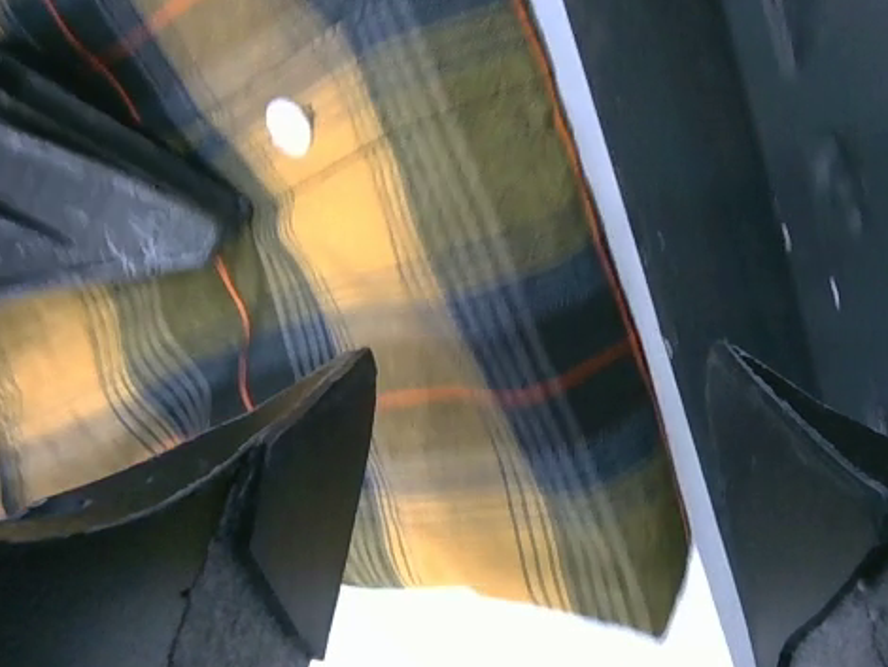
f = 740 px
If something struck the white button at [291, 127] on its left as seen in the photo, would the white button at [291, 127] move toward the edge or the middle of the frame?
The middle.

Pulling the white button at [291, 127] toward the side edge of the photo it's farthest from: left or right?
Right.

